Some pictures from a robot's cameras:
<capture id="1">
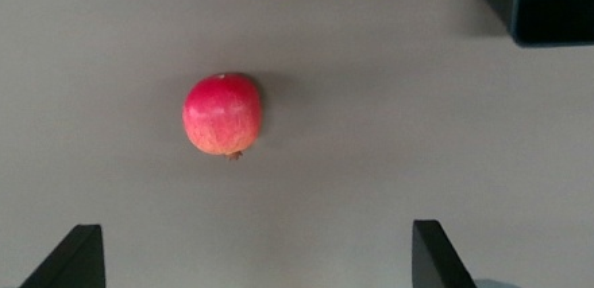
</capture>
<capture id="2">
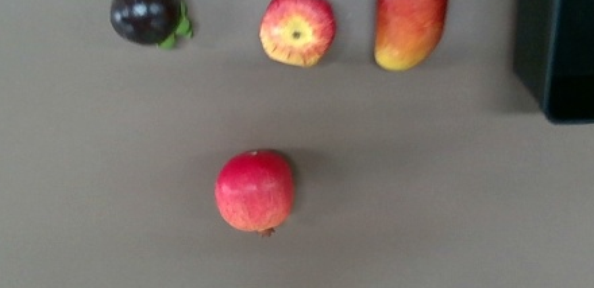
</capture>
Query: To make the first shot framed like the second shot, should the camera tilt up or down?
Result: Up
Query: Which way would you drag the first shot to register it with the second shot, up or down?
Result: Down
